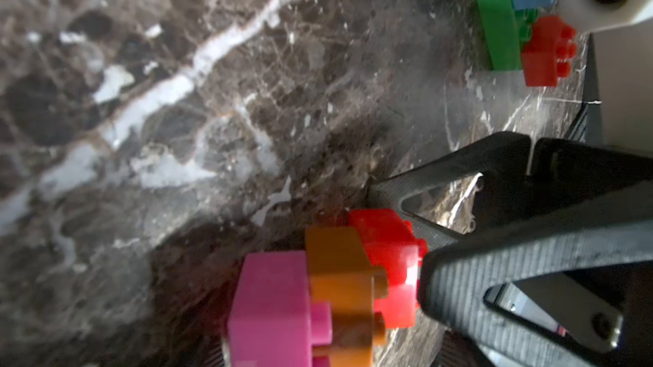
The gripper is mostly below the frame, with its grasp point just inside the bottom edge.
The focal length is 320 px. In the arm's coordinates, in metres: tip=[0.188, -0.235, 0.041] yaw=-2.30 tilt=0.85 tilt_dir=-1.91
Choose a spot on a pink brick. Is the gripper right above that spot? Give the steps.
Pink brick: at (275, 328)
Going straight down, the gripper lands at: (327, 345)
Gap right in the image ≈ -0.020 m
Gap up in the image ≈ 0.017 m
Image right, in the arm's axes = (cos(yaw), sin(yaw)) = (cos(-2.30), sin(-2.30)) = (-0.666, -0.746)
Image up, in the arm's axes = (-sin(yaw), cos(yaw)) = (0.746, -0.666)
Move = gap right × image right + gap up × image up = -0.020 × (-0.666, -0.746) + 0.017 × (0.746, -0.666) = (0.026, 0.004) m
Goal = tip + move = (0.188, -0.235) + (0.026, 0.004) = (0.214, -0.231) m
Length of the move = √(0.026² + 0.004²) = 0.026 m
Lined up (within 0.02 m)? 0.026 ≥ 0.02, so no
